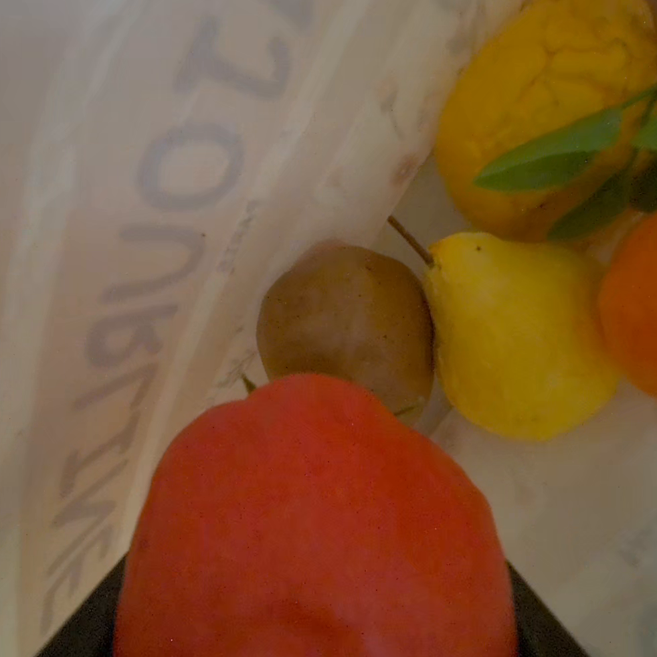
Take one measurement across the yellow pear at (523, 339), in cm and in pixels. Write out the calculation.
True size ≈ 5.3 cm
Edges: (510, 241), (537, 441)
Apparent size = √((537 - 510)² + (441 - 241)²) = 202 px
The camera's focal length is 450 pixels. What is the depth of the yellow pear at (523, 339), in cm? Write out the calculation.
Depth = focal length × true size / apparent size = 450 × 5.3 / 202 = 11.8 cm
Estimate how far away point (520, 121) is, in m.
0.119
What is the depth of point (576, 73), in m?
0.113
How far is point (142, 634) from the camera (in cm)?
6.7
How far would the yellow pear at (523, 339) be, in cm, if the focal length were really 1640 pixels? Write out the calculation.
Depth = focal length × true size / apparent size = 1640 × 5.3 / 202 = 43.0 cm
